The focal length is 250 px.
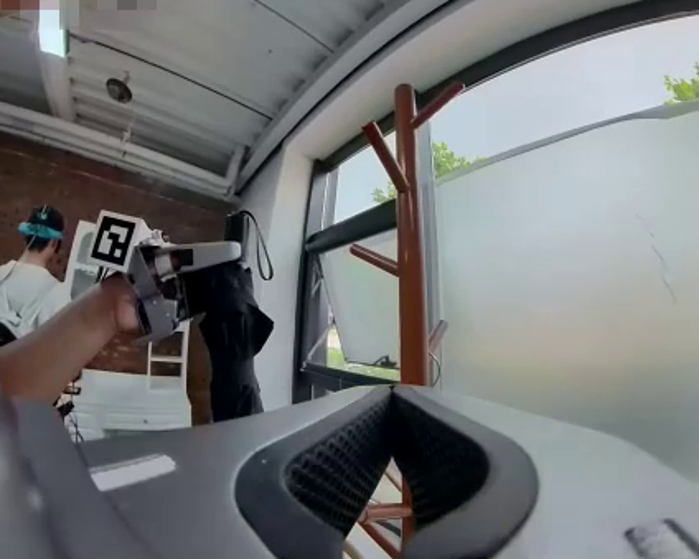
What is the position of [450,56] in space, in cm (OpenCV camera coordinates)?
(44.9, -107.9, 86.6)

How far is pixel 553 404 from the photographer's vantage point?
59.0 centimetres

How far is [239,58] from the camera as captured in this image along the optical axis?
4.011 ft

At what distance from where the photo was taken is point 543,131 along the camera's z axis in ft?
2.225

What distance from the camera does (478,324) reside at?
2.728 feet

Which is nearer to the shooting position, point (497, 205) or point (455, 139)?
point (497, 205)

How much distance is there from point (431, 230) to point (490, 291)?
0.359m

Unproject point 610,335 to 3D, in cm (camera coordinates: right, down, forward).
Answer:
(74.3, 18.7, 48.3)

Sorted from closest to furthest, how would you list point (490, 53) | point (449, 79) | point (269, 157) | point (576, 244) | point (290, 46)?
point (576, 244), point (490, 53), point (449, 79), point (290, 46), point (269, 157)

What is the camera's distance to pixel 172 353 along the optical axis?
1.992 meters

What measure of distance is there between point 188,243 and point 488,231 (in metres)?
2.475

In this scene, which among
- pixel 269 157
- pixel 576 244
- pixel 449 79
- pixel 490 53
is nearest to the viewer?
pixel 576 244

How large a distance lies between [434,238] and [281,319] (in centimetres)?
104.5

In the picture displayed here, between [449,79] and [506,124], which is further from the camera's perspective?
[449,79]

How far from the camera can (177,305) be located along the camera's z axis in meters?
0.300

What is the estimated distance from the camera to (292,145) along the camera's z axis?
1678 millimetres

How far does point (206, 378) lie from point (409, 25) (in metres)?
2.974

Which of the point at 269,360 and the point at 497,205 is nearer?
the point at 497,205

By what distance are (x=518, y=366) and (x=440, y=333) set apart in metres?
0.609

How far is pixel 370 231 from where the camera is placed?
4.226 ft

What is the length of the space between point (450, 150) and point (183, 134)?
2.321m

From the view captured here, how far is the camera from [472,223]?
2.925 ft

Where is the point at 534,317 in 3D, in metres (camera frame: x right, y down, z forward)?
(0.598, 0.138, 0.676)
